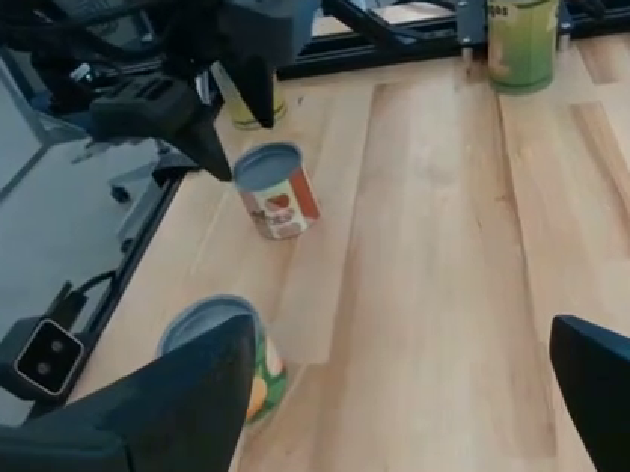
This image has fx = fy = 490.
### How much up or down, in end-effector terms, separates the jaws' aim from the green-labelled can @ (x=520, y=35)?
up by 8.3 cm

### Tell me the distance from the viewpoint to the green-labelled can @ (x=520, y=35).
46.2 cm

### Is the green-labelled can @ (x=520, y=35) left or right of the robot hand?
right

